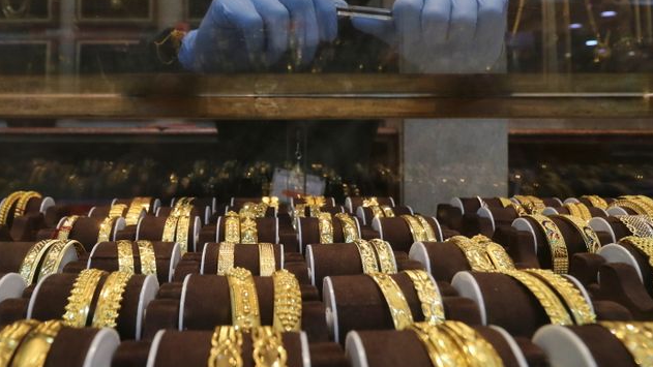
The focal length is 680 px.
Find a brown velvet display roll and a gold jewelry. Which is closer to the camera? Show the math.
Brown velvet display roll: at (238, 257), depth ~ 62.7 cm
Gold jewelry: at (287, 302), depth ~ 49.6 cm
Comparison: 49.6 < 62.7
Answer: gold jewelry
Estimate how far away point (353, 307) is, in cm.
49.1
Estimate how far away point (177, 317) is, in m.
0.488
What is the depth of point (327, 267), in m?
0.606
